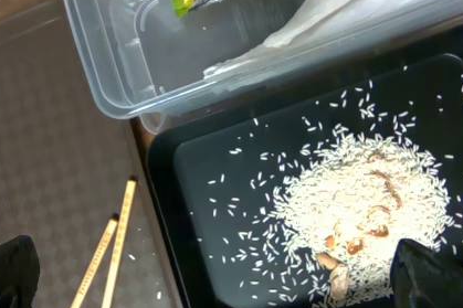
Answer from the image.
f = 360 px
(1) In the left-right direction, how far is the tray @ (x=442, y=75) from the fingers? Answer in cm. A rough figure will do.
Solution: Right: 18 cm.
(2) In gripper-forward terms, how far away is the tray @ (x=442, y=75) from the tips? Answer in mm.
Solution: 205 mm.
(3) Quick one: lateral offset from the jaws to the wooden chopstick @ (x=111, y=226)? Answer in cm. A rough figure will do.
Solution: Left: 9 cm.
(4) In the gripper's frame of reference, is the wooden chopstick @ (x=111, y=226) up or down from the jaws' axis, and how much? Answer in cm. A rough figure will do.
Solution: Down: 13 cm.
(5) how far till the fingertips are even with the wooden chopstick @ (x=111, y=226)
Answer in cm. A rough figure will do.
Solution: 19 cm.
